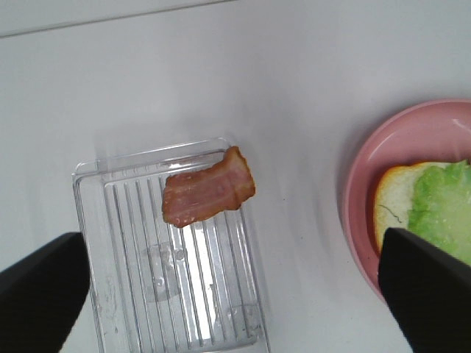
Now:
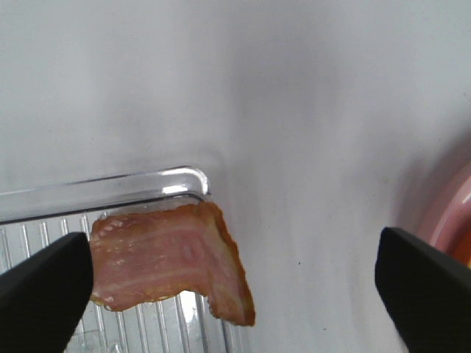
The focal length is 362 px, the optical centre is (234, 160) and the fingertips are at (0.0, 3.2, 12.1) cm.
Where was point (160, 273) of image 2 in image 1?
[206, 203]
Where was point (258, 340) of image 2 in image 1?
[263, 244]
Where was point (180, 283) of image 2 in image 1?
[217, 208]
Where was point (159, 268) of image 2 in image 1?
[204, 200]
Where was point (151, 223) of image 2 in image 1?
[199, 177]
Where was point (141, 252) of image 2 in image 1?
[194, 193]
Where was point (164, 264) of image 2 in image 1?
[207, 198]
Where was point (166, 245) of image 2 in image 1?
[208, 188]
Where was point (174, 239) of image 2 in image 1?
[212, 184]
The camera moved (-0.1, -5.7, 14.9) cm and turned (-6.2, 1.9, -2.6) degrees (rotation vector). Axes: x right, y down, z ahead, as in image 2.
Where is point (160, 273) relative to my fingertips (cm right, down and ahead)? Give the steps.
Same point in image 1: (206, 203)
Lens distortion: small
Corrected for the turn = (206, 203) rotated by (6.2, -1.9, 2.6) degrees = (193, 162)
Parallax in y = 162 - 273 = -111 px
Pixels from centre = 162 - 160 = 2 px
Depth = (focal length × move down - pixels from centre × move ahead) / parallax = (362 × (-5.7) - 2 × 14.9) / (-111) = (-2063.4 - 29.8) / (-111) = -2093.2 / (-111) = 18.9 cm
Right of the camera = (x - centre x) × depth / focal length = (160 - 234) × 18.9 / 362 = -3.9 cm
Down from the camera = (y - centre y) × depth / focal length = (273 - 160) × 18.9 / 362 = 5.9 cm
Offset = (right, down, depth) - fingertips = (-3.9, 5.9, 18.9) - (0.0, 3.2, 12.1) = (-3.9, 2.7, 6.8) cm
Between the fingers? no
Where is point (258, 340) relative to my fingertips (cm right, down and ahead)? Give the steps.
Same point in image 1: (263, 244)
Lens distortion: small
Corrected for the turn = (263, 244) rotated by (6.2, -1.9, 2.6) degrees = (248, 204)
Parallax in y = 204 - 340 = -136 px
Pixels from centre = 204 - 160 = 44 px
Depth = (focal length × move down - pixels from centre × move ahead) / parallax = (362 × (-5.7) - 44 × 14.9) / (-136) = (-2063.4 - 655.6) / (-136) = -2719 / (-136) = 20.0 cm
Right of the camera = (x - centre x) × depth / focal length = (258 - 234) × 20.0 / 362 = 1.3 cm
Down from the camera = (y - centre y) × depth / focal length = (340 - 160) × 20.0 / 362 = 9.9 cm
Offset = (right, down, depth) - fingertips = (1.3, 9.9, 20.0) - (0.0, 3.2, 12.1) = (1.3, 6.7, 7.9) cm
Between the fingers? no
